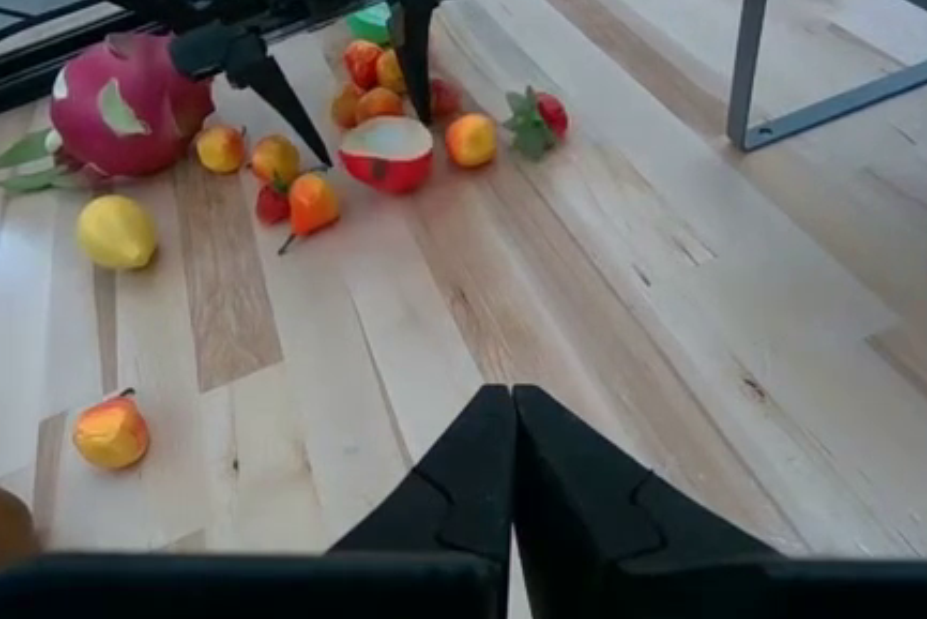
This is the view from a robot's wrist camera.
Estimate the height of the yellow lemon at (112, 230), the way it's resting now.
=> about 4.0 centimetres
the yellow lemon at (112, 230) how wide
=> about 4.3 centimetres
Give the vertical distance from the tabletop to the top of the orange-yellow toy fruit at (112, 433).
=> about 2.7 centimetres
